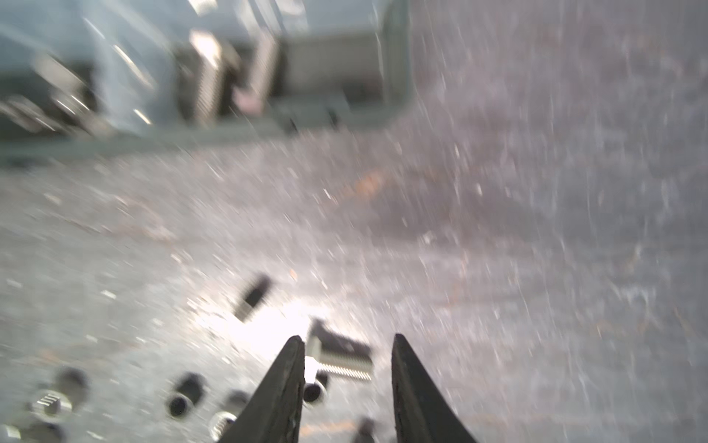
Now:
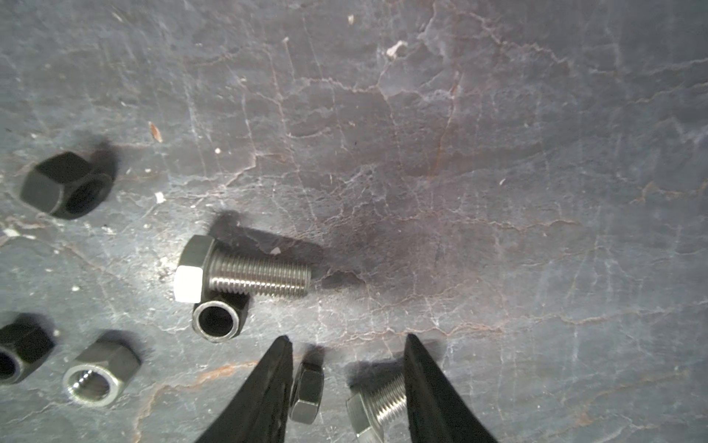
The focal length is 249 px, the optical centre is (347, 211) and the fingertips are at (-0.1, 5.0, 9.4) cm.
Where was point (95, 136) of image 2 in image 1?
[262, 274]
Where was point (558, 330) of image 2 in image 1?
[550, 428]
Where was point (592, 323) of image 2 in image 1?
[577, 426]
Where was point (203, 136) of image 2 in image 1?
[318, 277]
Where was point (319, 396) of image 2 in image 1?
out of view
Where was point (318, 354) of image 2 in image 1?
[369, 426]
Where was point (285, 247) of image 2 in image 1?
[356, 345]
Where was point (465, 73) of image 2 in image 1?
[470, 251]
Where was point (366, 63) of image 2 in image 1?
[412, 243]
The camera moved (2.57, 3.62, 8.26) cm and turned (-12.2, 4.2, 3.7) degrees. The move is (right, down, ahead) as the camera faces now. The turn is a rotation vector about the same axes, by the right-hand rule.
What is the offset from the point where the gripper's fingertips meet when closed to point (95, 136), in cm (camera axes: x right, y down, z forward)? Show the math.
In image 1: (262, 274)
Lens distortion: small
With the camera's turn undone = (262, 274) rotated by (12.2, -4.2, -3.7) degrees = (247, 227)
Shift in x = 247 - 95 = 152 px
Pixels from centre = 247 - 347 = -100 px
Depth = (focal length * move right - pixels from centre * move ahead) / shift = (249 * 2.57 - (-100) * 8.26) / 152 = (639.93 - (-826)) / 152 = 1465.93 / 152 = 9.6 cm
Right of the camera: about -9.7 cm
Down from the camera: about -2.7 cm
Offset = (right, down, depth) - fingertips = (-9.7, -2.7, 9.6) - (-0.1, 5.0, 9.4) = (-9.6, -7.7, 0.2) cm
Is that point where the fingertips would close? no
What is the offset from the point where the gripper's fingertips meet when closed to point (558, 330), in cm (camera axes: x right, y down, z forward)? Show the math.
In image 1: (550, 428)
Lens distortion: small
With the camera's turn undone = (550, 428) rotated by (12.2, -4.2, -3.7) degrees = (507, 331)
Shift in x = 507 - 558 = -51 px
Pixels from centre = 507 - 347 = 160 px
Depth = (focal length * move right - pixels from centre * move ahead) / shift = (249 * 2.57 - 160 * 8.26) / (-51) = (639.93 - 1321.6) / (-51) = -681.67 / (-51) = 13.4 cm
Right of the camera: about 11.4 cm
Down from the camera: about 6.0 cm
Offset = (right, down, depth) - fingertips = (11.4, 6.0, 13.4) - (-0.1, 5.0, 9.4) = (11.5, 1.0, 4.0) cm
Is that point where the fingertips would close? no
